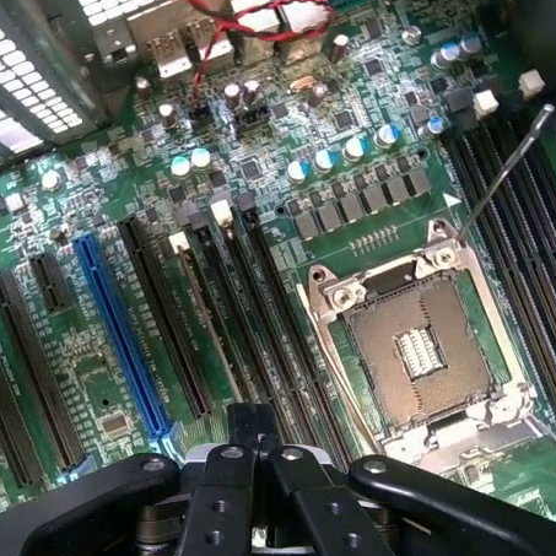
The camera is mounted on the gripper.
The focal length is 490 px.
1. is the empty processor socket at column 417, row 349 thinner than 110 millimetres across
Yes
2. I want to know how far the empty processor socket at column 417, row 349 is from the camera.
About 207 millimetres.
